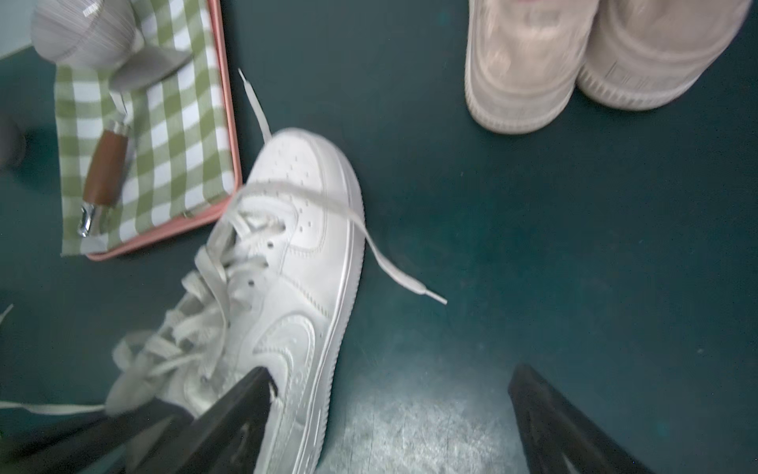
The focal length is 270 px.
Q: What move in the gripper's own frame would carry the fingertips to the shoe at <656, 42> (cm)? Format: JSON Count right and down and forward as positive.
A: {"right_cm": 16.4, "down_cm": -11.3, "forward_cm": 13.0}
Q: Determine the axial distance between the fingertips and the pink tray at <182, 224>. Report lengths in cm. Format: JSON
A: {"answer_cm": 18.9}
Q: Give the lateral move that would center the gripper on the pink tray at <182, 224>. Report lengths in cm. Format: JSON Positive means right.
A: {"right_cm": -21.2}
